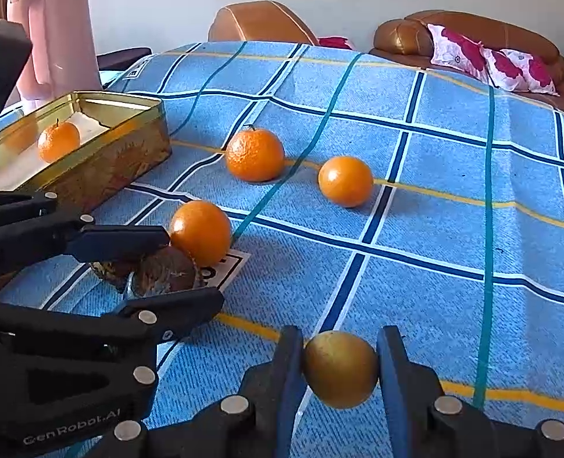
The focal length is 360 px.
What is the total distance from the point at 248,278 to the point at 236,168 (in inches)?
4.07

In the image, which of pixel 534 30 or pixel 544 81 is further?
pixel 534 30

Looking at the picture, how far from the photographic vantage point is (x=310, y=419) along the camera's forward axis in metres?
0.13

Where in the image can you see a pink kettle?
[57, 25]

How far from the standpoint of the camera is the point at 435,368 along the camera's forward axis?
14.4cm

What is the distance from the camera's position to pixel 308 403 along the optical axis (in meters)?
0.14

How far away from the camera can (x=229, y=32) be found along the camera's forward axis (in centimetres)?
133.7

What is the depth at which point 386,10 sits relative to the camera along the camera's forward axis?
227.1 centimetres

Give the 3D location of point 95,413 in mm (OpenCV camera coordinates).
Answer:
(-54, 49, 79)

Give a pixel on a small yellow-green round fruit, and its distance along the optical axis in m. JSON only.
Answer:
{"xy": [341, 371], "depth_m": 0.102}

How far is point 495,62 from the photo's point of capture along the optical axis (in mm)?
1948

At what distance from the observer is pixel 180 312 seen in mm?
139

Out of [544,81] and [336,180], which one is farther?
[544,81]

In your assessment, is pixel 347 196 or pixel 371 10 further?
pixel 371 10

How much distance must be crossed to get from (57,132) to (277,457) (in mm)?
354

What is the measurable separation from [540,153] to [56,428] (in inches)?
14.73

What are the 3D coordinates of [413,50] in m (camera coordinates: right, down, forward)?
(0.847, -1.231, 2.085)

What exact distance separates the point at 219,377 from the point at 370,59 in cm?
34.9

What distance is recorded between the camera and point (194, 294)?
148 mm
